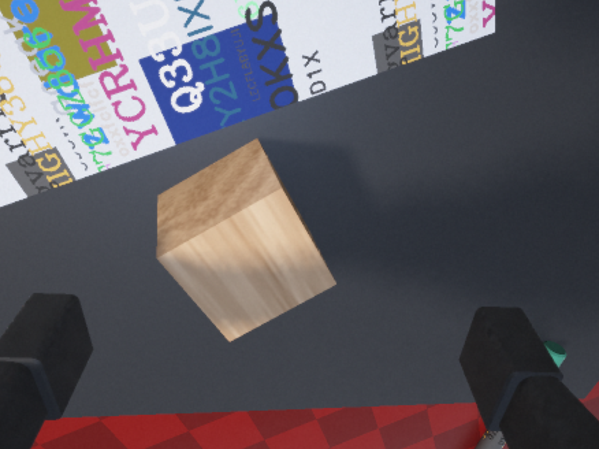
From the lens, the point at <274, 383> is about 8 in away.
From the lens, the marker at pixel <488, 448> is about 10 in away.
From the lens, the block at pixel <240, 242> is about 5 in away.
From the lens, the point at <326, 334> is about 8 in away.
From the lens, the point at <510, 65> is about 6 in away.
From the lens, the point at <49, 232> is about 6 in away.
